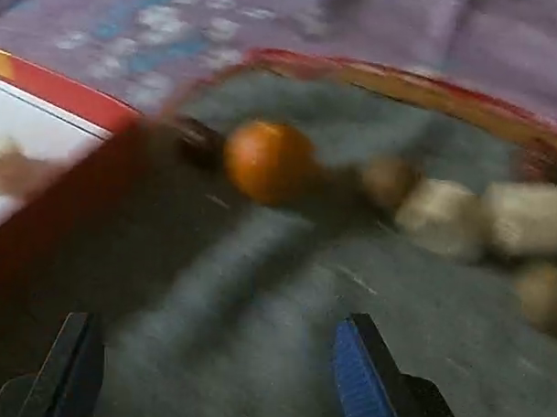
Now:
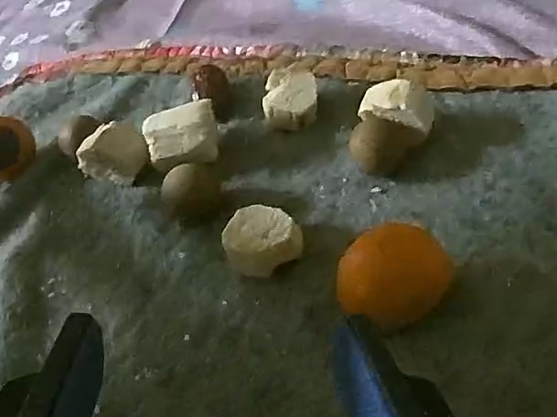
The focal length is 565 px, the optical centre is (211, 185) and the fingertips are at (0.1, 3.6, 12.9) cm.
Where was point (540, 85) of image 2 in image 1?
out of view
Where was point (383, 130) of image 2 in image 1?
out of view
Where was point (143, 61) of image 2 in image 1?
[436, 97]
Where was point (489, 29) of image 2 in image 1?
out of view
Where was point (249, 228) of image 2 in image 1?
out of view
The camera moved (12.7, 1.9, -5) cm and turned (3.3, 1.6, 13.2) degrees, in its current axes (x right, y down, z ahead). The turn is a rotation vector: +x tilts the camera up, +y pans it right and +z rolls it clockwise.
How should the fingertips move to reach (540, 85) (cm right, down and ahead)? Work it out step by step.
Same point in image 1: out of view, so can't triangulate
Estimated depth ~ 19.9 cm
Right of the camera ~ 13.4 cm
Down from the camera ~ -4.1 cm
From the fingertips = (right, down, depth) - fingertips = (13.4, -4.1, 19.9) - (0.1, 3.6, 12.9) = (13.3, -7.7, 7.0) cm
Between the fingers? no
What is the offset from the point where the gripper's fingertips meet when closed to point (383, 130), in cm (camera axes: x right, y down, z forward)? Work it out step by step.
Same point in image 1: out of view, so can't triangulate
Estimated depth ~ 19.9 cm
Right of the camera ~ 6.3 cm
Down from the camera ~ -2.0 cm
From the fingertips = (right, down, depth) - fingertips = (6.3, -2.0, 19.9) - (0.1, 3.6, 12.9) = (6.2, -5.6, 7.0) cm
Between the fingers? no
